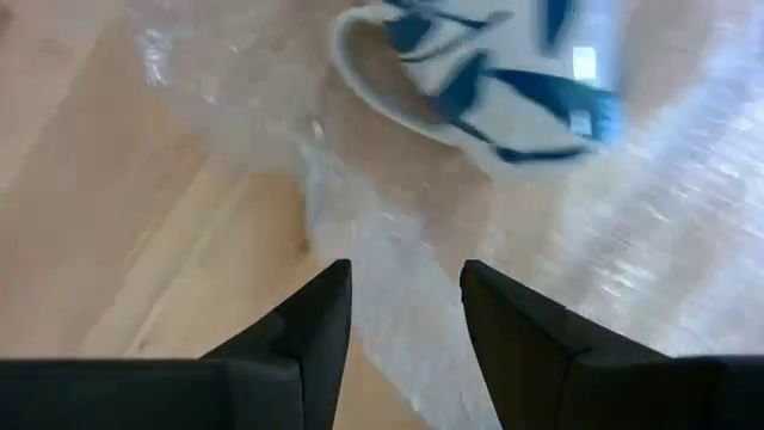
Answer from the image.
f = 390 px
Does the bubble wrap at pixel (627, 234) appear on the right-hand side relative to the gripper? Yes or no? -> yes
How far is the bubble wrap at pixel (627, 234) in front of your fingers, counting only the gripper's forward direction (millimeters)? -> Counting only the direction the gripper points, the bubble wrap at pixel (627, 234) is ahead of the jaw tips by 119 mm.
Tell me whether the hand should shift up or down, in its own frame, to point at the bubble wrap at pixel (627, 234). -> For pointing at the bubble wrap at pixel (627, 234), the required vertical shift in the gripper's own frame is down.
